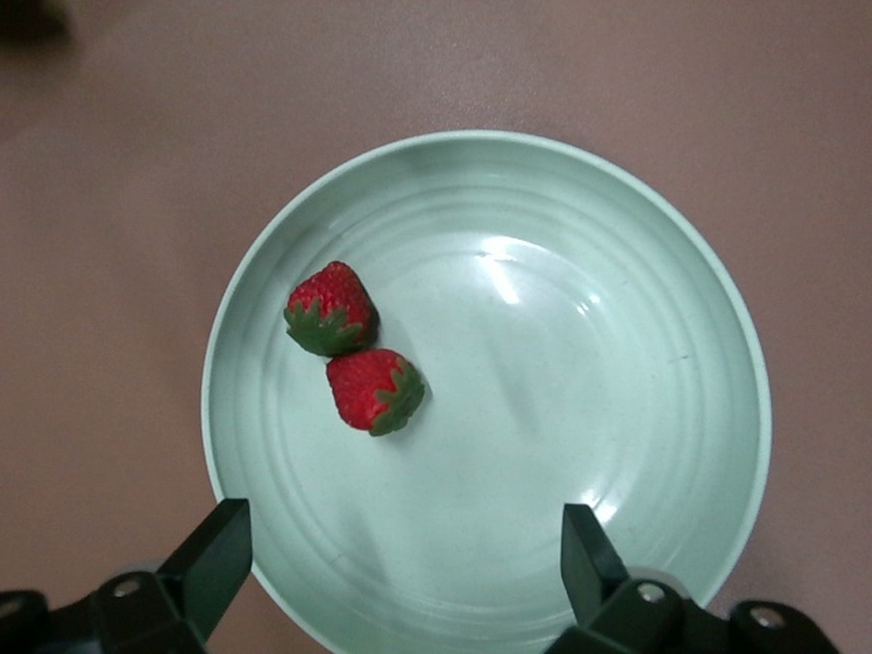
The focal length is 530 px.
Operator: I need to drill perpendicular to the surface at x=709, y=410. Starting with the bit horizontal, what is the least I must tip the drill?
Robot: Roughly 53 degrees
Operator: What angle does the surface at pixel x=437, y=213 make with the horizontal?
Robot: Roughly 21 degrees
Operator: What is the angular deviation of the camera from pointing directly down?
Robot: Roughly 12 degrees
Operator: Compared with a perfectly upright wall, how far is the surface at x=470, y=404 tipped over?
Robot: Roughly 89 degrees
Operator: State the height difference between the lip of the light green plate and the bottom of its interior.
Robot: Roughly 2 cm
